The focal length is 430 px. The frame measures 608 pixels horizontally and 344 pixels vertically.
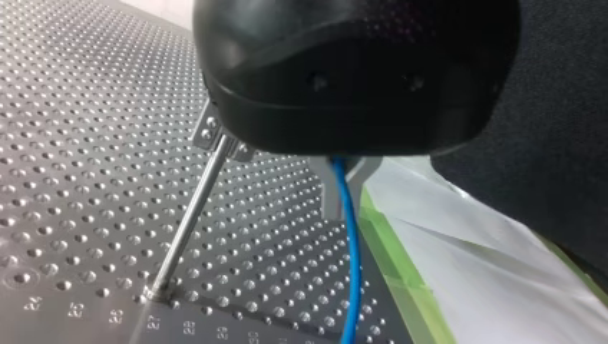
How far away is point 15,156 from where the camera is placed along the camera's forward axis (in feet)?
0.990

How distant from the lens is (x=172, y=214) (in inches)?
13.04

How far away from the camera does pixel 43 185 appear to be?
29.1 cm

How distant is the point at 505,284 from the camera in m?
0.519

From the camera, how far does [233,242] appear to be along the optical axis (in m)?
0.333

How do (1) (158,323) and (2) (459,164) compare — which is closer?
(1) (158,323)

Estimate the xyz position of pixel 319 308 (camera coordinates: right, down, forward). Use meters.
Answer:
(0.007, 0.089, 0.316)

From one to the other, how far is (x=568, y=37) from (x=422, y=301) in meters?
0.586

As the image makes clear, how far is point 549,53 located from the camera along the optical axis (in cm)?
74.7

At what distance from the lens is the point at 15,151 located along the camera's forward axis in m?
0.307

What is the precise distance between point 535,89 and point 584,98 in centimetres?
7.8

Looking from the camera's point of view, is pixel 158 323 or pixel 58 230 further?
pixel 58 230

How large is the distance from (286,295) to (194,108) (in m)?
0.289

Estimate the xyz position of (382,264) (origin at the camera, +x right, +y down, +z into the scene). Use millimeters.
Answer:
(69, 74, 411)

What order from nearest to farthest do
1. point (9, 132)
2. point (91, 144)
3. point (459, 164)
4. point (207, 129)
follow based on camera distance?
point (207, 129) < point (9, 132) < point (91, 144) < point (459, 164)

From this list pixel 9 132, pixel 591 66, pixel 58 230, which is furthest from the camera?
pixel 591 66

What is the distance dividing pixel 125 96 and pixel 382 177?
355mm

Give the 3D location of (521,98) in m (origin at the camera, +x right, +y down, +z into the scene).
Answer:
(0.377, -0.155, 0.776)

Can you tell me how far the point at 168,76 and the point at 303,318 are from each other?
0.386 metres

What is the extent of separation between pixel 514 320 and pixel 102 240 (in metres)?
0.393

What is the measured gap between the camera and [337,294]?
0.340m

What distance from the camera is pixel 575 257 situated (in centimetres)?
74.0

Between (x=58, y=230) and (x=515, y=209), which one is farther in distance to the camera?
(x=515, y=209)
